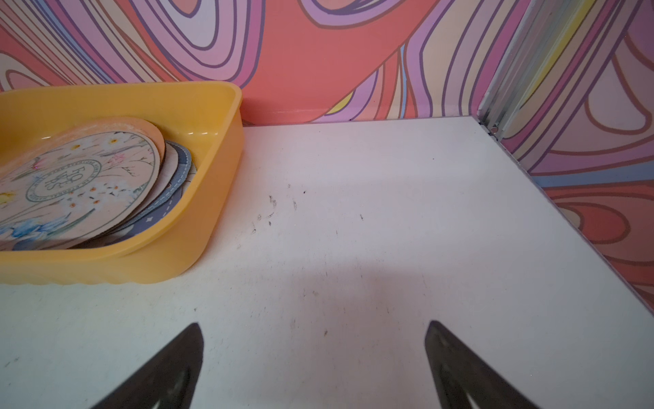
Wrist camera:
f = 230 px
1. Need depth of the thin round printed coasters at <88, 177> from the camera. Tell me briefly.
Approximately 25.6 centimeters.
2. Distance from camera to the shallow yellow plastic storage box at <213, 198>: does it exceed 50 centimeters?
No
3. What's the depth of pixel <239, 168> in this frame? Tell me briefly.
That's 30.1 centimeters.
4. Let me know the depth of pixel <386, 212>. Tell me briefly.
25.1 centimeters or so.
